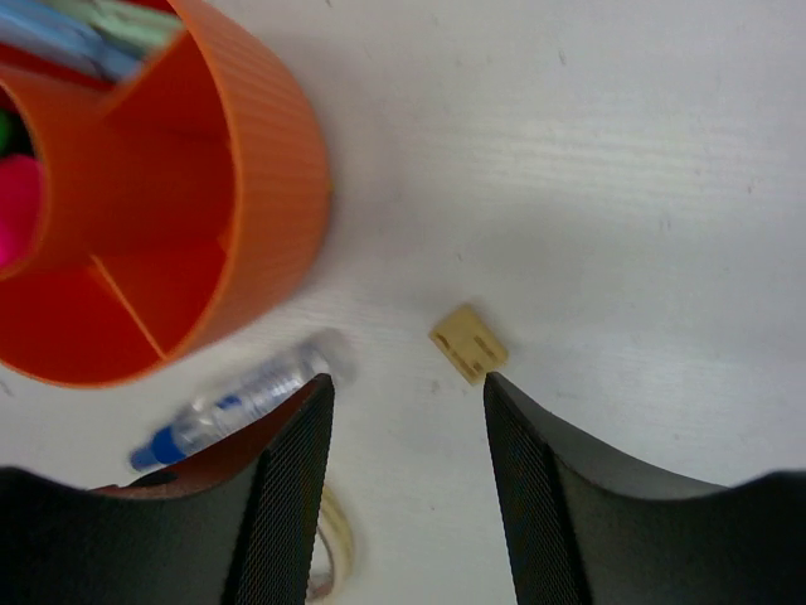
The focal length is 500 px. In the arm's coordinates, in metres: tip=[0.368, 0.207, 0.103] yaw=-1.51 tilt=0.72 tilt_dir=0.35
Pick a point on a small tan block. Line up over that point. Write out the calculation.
Small tan block: at (462, 337)
Where the gripper would land: (454, 317)
Error right in the picture ≈ 0.005 m
Error up in the picture ≈ -0.008 m
Picture right, in the arm's axes = (cos(yaw), sin(yaw)) = (cos(-1.51), sin(-1.51)) = (0.061, -0.998)
Picture up, in the arm's axes = (-sin(yaw), cos(yaw)) = (0.998, 0.061)
Move = error right × picture right + error up × picture up = 0.005 × (0.061, -0.998) + (-0.008) × (0.998, 0.061) = (-0.008, -0.005) m
Goal = tip + move = (0.368, 0.207) + (-0.008, -0.005) = (0.360, 0.202) m
Distance to move = √((-0.008)² + (-0.005)²) = 0.009 m
Lined up before the move (within 0.02 m)? 0.009 < 0.02, so yes
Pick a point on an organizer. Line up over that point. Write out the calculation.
Organizer: at (183, 219)
Where the gripper would land: (454, 317)
Error right in the picture ≈ -0.094 m
Error up in the picture ≈ 0.045 m
Picture right, in the arm's axes = (cos(yaw), sin(yaw)) = (cos(-1.51), sin(-1.51)) = (0.061, -0.998)
Picture up, in the arm's axes = (-sin(yaw), cos(yaw)) = (0.998, 0.061)
Move = error right × picture right + error up × picture up = -0.094 × (0.061, -0.998) + 0.045 × (0.998, 0.061) = (0.039, 0.097) m
Goal = tip + move = (0.368, 0.207) + (0.039, 0.097) = (0.407, 0.304) m
Distance to move = √(0.039² + 0.097²) = 0.105 m
Lined up before the move (within 0.02 m)? 0.105 ≥ 0.02, so no
